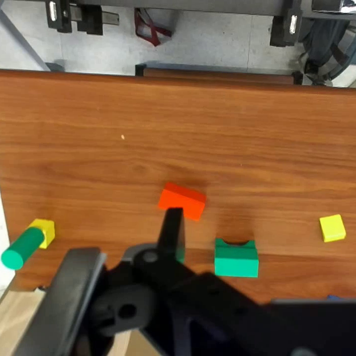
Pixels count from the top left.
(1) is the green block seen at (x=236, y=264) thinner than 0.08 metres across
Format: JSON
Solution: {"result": true}
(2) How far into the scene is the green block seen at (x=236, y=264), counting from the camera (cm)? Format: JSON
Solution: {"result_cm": 49.4}
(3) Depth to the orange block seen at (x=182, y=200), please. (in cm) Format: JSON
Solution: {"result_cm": 50.1}
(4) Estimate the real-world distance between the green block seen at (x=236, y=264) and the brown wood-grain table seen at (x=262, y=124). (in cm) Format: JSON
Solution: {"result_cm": 19.3}
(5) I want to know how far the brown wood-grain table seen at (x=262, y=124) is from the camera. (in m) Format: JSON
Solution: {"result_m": 0.481}
